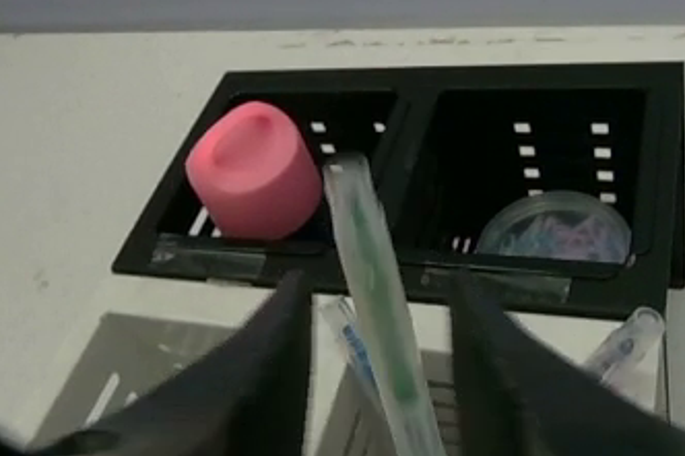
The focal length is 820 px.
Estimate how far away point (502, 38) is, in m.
0.53
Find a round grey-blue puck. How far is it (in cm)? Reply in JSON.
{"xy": [556, 230], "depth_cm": 31.8}
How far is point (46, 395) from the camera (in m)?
0.25
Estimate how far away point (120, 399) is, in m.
0.28
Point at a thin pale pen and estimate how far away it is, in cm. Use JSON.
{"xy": [376, 258], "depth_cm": 14.2}
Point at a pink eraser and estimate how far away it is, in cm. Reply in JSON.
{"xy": [252, 168], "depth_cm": 27.3}
